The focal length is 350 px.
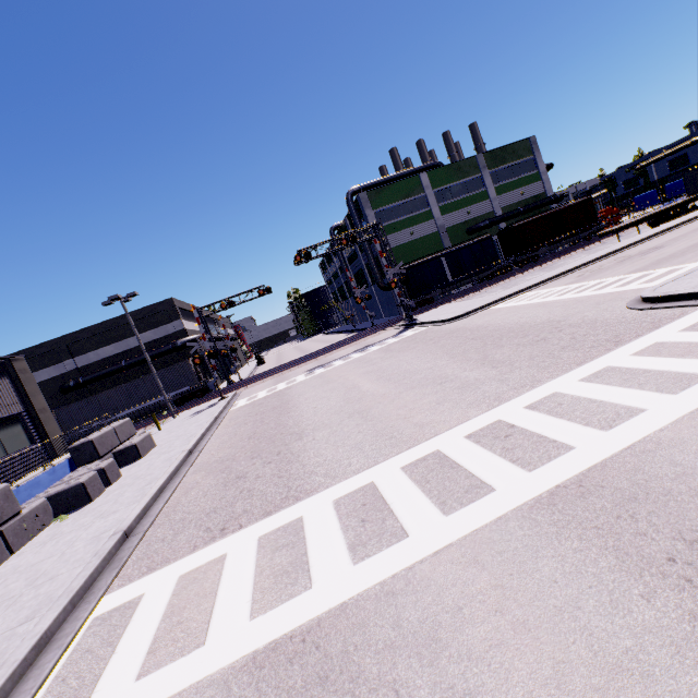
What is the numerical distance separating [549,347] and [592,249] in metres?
31.3

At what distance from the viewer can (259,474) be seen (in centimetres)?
909

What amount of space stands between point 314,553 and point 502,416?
14.5 ft

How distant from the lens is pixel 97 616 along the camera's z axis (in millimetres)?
5652

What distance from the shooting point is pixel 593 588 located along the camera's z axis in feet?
10.3

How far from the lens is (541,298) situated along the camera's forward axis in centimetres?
1856

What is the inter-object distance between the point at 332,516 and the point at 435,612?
2.67 metres

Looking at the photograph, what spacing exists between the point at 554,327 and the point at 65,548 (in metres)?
15.4

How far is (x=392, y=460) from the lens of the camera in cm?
703

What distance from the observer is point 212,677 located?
375 centimetres

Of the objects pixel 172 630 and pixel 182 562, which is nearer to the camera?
pixel 172 630

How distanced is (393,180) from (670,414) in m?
42.8

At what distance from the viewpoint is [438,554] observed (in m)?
4.20

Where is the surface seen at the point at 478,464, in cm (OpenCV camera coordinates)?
(213, 190, 575)

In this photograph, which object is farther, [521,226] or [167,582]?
[521,226]

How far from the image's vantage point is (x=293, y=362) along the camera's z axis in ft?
116

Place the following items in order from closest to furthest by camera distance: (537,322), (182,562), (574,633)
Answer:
(574,633), (182,562), (537,322)

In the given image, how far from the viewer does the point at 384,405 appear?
1081 centimetres

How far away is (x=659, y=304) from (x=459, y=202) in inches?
1478

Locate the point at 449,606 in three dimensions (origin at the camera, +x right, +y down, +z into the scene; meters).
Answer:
(1.01, 2.58, 3.50)

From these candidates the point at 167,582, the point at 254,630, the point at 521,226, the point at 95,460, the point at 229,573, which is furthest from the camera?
the point at 521,226

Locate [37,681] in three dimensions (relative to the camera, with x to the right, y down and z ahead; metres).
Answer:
(-4.12, 4.39, 4.62)

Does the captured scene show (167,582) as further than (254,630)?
Yes
